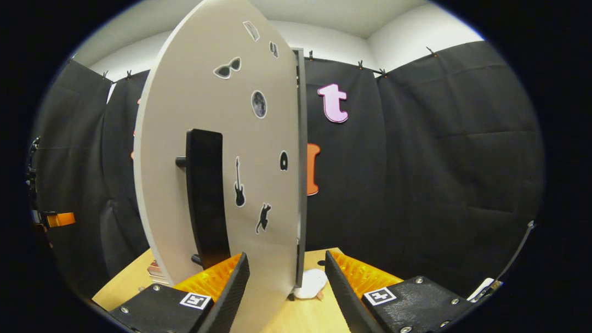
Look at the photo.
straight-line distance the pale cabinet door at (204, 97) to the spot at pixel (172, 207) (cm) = 11.9
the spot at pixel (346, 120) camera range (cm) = 100.7
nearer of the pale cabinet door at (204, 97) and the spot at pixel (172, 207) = spot at pixel (172, 207)
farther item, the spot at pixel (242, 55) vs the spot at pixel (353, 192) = spot at pixel (353, 192)
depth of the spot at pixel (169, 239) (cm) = 10.1
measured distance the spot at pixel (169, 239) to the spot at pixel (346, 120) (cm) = 106.5
